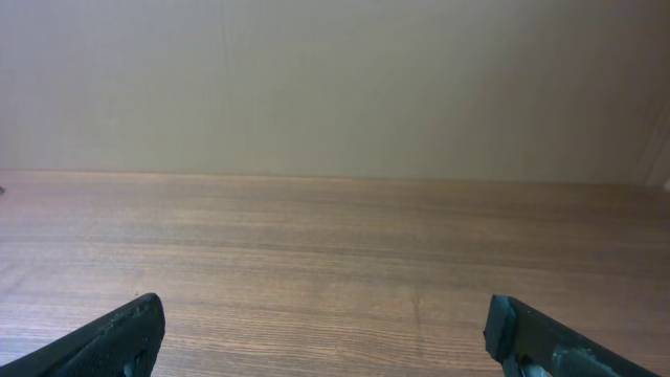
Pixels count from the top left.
Distance from the spot at (118, 209) to the spot at (245, 177)? Reply in plain English. A string stretched from the spot at (245, 177) to the spot at (118, 209) would measure 211 mm.
Work out which of the spot at (118, 209) and the spot at (656, 243) is closer to the camera. Reply in plain English. Of the spot at (118, 209) and the spot at (656, 243), the one in front from the camera's view is the spot at (656, 243).
If I'm looking through this camera, how far away is the spot at (288, 151)? Reply in plain English. Measured from the camera, the spot at (288, 151) is 624 mm away.
